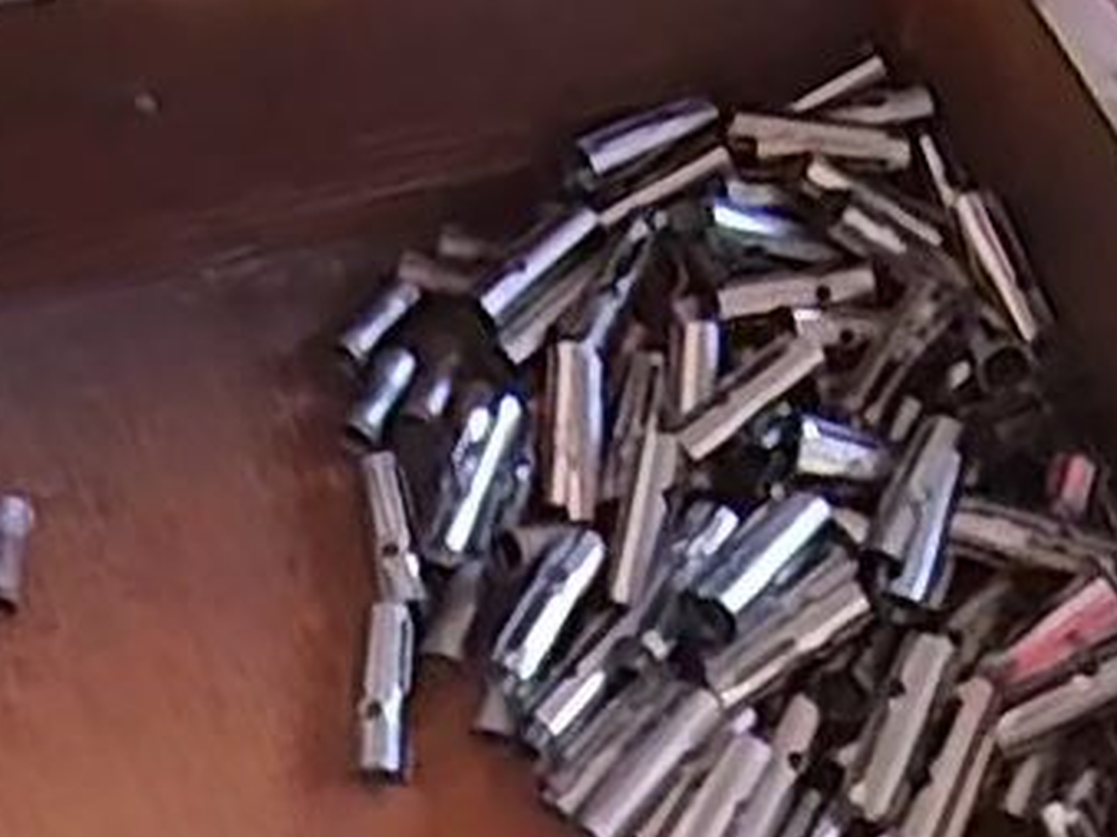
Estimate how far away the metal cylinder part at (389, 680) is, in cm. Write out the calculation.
Endpoints: (392, 600), (375, 782)
True size ≈ 3.8 cm
Apparent size = √((392 - 375)² + (782 - 600)²) = 183 px
Focal length ≈ 1940 px
Depth = focal length · true size / apparent size = 1940 · 3.8 / 183 = 40.3 cm
